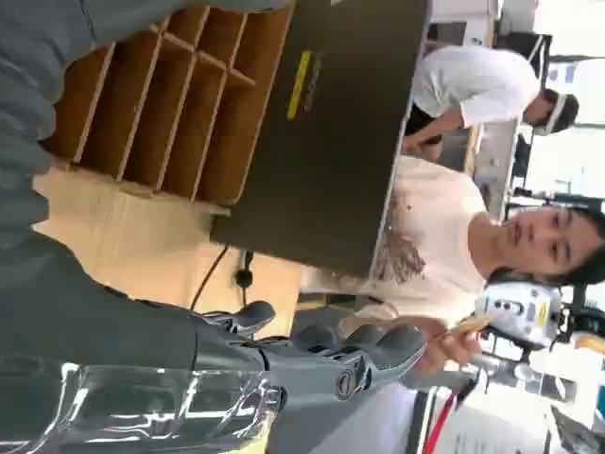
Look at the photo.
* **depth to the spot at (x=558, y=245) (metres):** 0.775
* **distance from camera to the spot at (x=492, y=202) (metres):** 2.837
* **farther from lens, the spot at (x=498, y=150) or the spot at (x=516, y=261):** spot at (x=498, y=150)
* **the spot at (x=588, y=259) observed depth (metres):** 0.752
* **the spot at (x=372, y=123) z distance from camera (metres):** 0.334
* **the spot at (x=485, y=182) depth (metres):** 2.838
